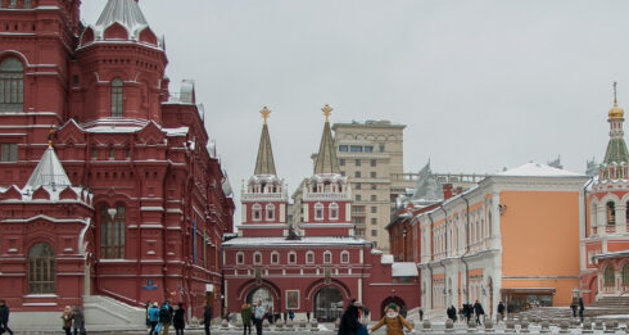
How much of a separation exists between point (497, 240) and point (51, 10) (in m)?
32.0

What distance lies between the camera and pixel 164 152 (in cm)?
4990

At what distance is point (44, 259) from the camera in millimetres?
45171

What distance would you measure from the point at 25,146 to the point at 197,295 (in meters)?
15.2

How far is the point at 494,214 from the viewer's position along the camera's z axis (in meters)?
63.1

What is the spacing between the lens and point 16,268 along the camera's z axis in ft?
147

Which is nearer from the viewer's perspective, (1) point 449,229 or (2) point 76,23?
(2) point 76,23

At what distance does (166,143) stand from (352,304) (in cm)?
3378

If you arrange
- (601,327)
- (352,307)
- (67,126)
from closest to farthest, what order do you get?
(352,307) < (601,327) < (67,126)

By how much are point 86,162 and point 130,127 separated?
10.8 ft

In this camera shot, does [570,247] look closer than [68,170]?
No

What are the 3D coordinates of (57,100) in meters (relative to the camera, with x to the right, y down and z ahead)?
(-13.90, -3.60, 50.99)

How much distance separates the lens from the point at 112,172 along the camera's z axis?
163 feet

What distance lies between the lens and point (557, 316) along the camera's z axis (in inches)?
2240

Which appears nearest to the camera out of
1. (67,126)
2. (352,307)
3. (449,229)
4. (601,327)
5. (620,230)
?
(352,307)

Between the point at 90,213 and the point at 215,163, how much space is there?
106 ft

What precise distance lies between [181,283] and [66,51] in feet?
48.1

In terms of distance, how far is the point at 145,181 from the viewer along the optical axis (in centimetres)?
4965

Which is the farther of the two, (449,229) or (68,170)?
(449,229)

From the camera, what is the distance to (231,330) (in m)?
44.9

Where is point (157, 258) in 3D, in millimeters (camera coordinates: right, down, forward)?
(-8279, 4803, 49366)

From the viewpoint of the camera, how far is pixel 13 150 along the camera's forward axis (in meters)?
50.3

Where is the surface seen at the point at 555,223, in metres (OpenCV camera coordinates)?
(16.52, 3.88, 63.96)
